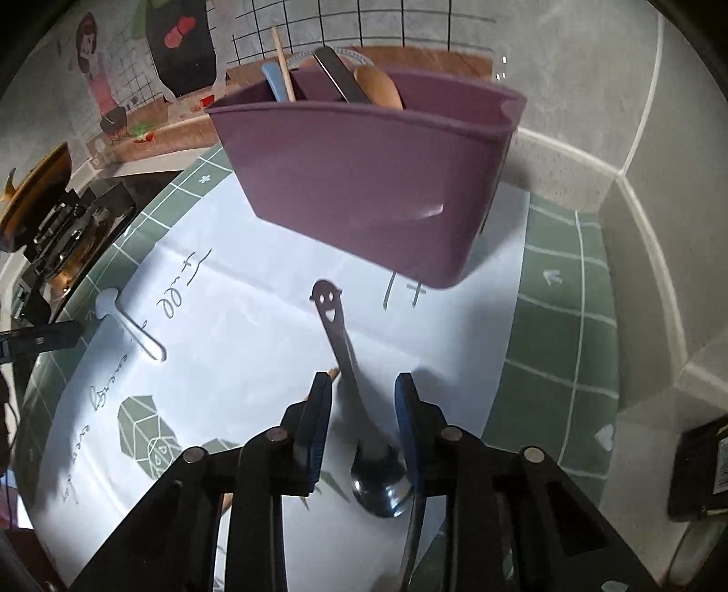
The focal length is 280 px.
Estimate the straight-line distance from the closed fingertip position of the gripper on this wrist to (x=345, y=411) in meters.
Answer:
0.017

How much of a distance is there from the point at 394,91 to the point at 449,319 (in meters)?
0.145

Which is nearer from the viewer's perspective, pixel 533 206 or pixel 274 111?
pixel 274 111

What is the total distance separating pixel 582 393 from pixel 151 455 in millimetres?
258

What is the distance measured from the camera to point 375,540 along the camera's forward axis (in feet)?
0.314

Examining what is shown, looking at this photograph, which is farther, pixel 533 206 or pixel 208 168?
pixel 208 168

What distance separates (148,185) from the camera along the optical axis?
293mm

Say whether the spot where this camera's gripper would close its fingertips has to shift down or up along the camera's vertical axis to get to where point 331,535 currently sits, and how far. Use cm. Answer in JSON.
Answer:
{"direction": "down", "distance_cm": 6.9}

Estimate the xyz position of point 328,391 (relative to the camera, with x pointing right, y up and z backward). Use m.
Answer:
(-0.015, -0.035, -0.114)

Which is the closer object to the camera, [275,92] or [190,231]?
[275,92]

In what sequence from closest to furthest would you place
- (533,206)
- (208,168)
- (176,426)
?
(176,426)
(533,206)
(208,168)

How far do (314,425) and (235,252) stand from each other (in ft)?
0.524

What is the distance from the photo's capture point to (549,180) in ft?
0.645

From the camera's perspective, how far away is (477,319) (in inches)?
5.97

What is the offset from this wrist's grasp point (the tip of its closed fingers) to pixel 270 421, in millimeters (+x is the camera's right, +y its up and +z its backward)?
(-48, -21, -1)

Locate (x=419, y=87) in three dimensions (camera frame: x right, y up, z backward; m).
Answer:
(0.034, 0.135, -0.128)

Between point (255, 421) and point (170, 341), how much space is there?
0.295 feet

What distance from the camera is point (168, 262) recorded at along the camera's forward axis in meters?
0.198

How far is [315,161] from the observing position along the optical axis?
5.04 inches

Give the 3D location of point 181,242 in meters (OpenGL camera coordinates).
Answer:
(-0.164, 0.061, -0.209)

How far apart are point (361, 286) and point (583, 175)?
23.1 cm

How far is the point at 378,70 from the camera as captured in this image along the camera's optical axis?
126 mm

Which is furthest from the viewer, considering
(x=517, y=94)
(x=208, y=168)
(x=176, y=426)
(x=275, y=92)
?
(x=208, y=168)

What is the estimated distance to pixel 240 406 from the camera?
0.135 meters

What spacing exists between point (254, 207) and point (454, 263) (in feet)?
0.533

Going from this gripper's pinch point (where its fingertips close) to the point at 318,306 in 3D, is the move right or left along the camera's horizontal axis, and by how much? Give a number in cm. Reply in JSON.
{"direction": "left", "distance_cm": 2.7}

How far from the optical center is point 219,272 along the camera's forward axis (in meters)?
0.187
